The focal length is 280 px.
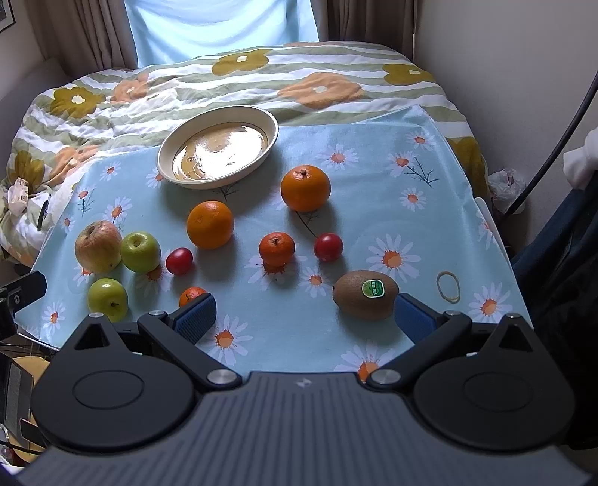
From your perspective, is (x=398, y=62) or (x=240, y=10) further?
(x=240, y=10)

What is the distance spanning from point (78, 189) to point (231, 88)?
2.382 feet

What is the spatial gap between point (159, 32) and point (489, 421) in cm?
196.5

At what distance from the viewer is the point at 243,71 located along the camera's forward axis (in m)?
1.012

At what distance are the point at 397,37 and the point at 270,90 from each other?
91.1 cm

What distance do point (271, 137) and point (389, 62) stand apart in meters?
0.955

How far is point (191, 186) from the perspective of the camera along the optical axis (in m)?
0.367

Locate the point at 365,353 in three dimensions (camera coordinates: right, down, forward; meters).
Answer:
(0.062, 0.120, 0.252)

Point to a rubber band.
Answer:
(448, 286)

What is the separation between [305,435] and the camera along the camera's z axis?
41 millimetres

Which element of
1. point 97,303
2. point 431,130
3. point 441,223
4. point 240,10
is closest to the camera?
point 97,303

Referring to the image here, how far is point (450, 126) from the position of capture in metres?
0.687

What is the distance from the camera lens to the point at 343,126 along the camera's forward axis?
462mm

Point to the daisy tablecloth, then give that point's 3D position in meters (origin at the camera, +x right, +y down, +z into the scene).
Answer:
[373, 179], at (0.102, -0.074, 0.386)

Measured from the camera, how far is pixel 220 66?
105.7 cm

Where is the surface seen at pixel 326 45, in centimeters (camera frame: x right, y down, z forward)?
(11.3, -90.3, 113.4)

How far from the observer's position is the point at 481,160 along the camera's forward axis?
25.14 inches

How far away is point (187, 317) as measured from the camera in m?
0.101

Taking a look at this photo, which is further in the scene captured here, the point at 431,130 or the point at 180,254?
the point at 431,130
